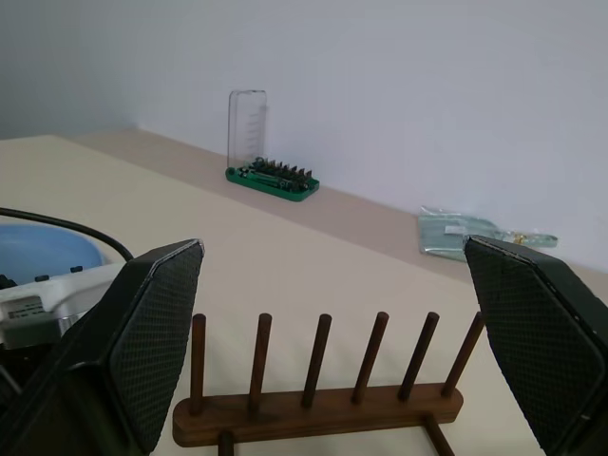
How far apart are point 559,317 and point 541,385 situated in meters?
0.01

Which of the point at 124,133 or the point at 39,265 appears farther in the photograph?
the point at 124,133

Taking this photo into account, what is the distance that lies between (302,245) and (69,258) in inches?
10.42

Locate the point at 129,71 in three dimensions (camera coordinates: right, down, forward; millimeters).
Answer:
(-385, -362, 857)

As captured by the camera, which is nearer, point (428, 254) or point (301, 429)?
point (301, 429)

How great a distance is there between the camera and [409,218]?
66.1 cm

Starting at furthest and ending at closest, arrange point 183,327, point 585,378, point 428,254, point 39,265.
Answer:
1. point 428,254
2. point 39,265
3. point 183,327
4. point 585,378

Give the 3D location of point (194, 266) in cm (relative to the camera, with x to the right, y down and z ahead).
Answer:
(-2.7, 1.0, 9.7)

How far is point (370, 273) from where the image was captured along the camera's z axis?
462 millimetres

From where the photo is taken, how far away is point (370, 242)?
1.783 ft

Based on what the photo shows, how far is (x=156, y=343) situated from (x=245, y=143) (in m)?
0.68

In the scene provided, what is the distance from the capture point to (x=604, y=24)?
490 millimetres

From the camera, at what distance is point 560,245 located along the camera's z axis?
59.4cm

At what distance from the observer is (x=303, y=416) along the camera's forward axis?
24.5 cm

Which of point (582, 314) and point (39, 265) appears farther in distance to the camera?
point (39, 265)

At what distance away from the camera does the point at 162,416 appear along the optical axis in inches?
2.95

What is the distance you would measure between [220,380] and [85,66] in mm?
927

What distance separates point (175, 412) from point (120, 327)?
8.30 inches

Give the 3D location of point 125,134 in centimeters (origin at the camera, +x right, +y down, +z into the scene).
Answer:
(-38.5, -21.2, 83.9)

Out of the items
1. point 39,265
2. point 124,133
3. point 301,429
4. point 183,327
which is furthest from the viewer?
point 124,133

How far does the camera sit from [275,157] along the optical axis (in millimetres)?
768

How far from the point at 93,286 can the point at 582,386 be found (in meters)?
0.20

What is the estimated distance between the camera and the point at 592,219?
0.56 metres
